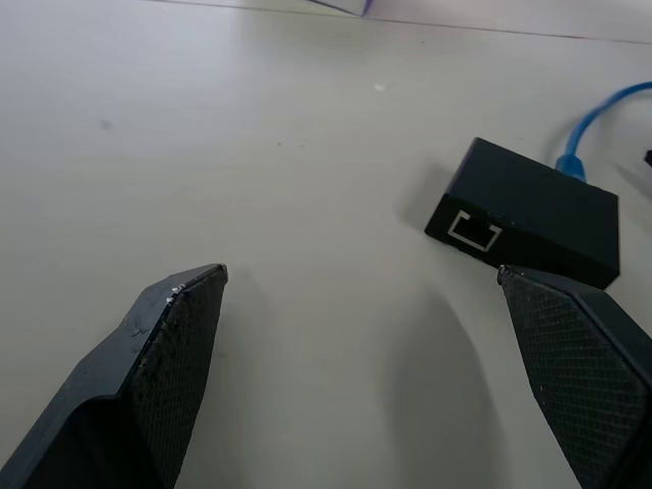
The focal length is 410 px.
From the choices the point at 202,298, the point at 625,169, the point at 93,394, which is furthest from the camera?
the point at 625,169

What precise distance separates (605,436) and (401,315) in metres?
0.062

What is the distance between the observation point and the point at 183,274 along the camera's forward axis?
86 millimetres

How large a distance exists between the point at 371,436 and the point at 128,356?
0.061 meters

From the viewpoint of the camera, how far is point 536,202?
0.435 ft

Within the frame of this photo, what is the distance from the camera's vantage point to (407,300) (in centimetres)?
12.4

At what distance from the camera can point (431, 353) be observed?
11.2 centimetres

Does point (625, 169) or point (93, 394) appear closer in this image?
point (93, 394)

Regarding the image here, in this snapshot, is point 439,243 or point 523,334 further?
point 439,243

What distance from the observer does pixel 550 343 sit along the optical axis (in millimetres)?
78

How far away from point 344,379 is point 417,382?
1.9cm

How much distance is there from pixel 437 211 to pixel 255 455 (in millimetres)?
90

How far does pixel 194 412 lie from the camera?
0.268ft

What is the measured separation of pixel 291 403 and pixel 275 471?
15 millimetres

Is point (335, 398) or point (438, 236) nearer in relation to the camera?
point (335, 398)

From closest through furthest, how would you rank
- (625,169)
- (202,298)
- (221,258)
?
(202,298)
(221,258)
(625,169)

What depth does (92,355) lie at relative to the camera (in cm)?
6.2

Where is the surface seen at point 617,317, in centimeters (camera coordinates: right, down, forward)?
(4.9, 1.2, 6.7)

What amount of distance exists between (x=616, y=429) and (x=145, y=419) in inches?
2.79

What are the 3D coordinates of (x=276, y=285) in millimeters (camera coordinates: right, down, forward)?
(-14, 12, 117)

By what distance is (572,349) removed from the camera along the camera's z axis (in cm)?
7.1

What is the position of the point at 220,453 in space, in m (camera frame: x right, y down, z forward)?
(-0.022, 0.045, 0.085)

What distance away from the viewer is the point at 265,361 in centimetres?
10.2
